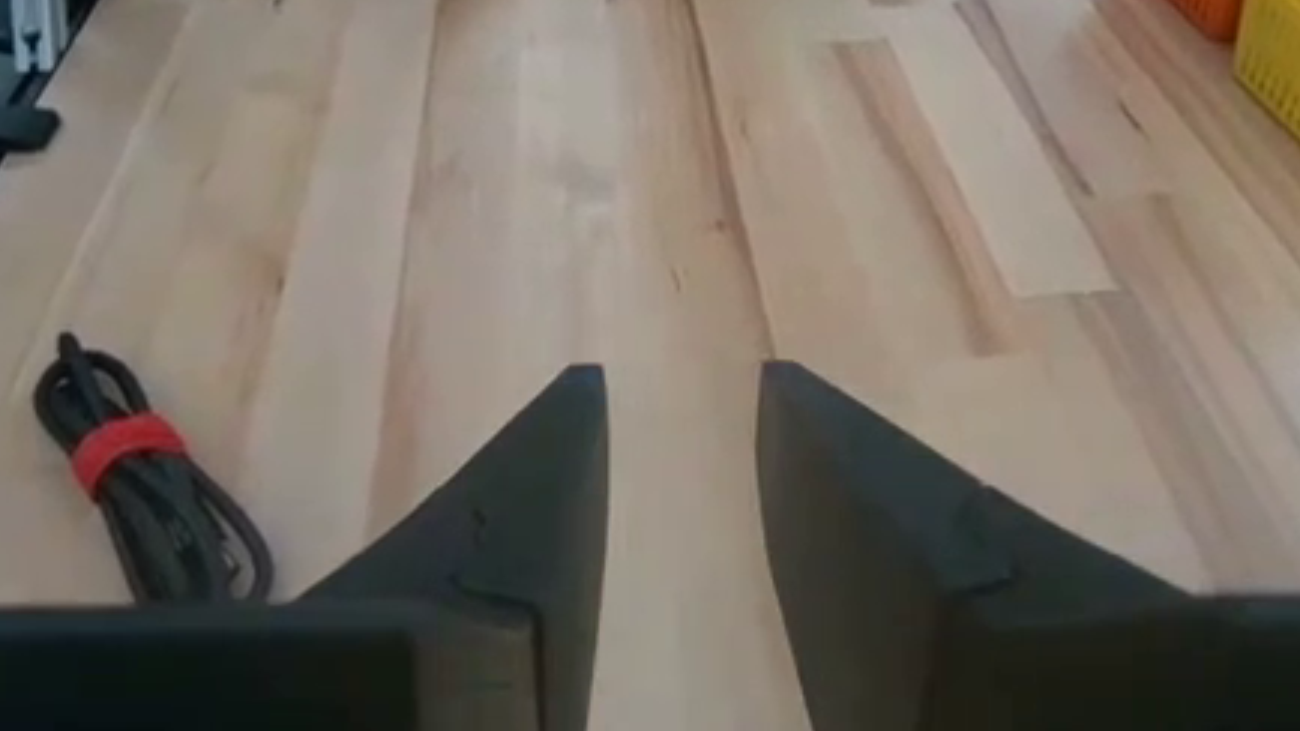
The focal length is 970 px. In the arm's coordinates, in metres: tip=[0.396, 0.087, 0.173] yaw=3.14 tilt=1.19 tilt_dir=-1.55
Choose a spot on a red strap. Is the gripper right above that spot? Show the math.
Red strap: at (136, 435)
Spot straight below the gripper: below the picture
Offset right in the picture: about -0.164 m
Offset up in the picture: about 0.116 m
Picture right, in the arm's axes = (cos(yaw), sin(yaw)) = (cos(3.14), sin(3.14)) = (-1.000, 0.002)
Picture up, in the arm's axes = (-sin(yaw), cos(yaw)) = (-0.002, -1.000)
Move = offset right * picture right + offset up * picture up = -0.164 * (-1.000, 0.002) + 0.116 * (-0.002, -1.000) = (0.164, -0.116) m
Goal = tip + move = (0.396, 0.087) + (0.164, -0.116) = (0.560, -0.029) m
Length of the move = sqrt(0.164^2 + (-0.116)^2) = 0.201 m
Lined up (within 0.02 m)? 0.201 >= 0.02, so no
